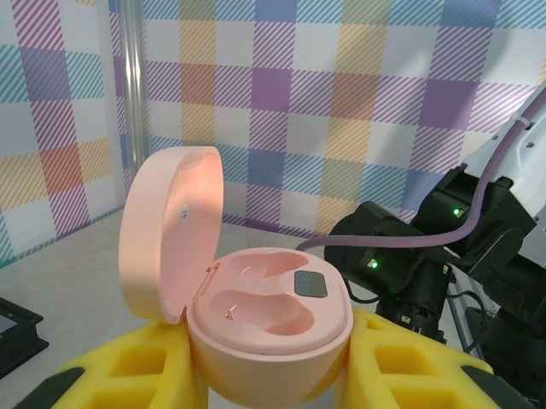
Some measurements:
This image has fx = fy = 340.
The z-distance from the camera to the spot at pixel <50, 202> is 65.3 cm.
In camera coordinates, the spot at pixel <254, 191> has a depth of 81.4 cm.
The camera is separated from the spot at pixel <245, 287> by 8.3 cm.
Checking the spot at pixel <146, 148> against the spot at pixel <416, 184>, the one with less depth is the spot at pixel <416, 184>.
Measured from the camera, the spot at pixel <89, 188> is 74.4 cm away.
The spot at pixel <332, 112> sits 70.2 cm from the camera.
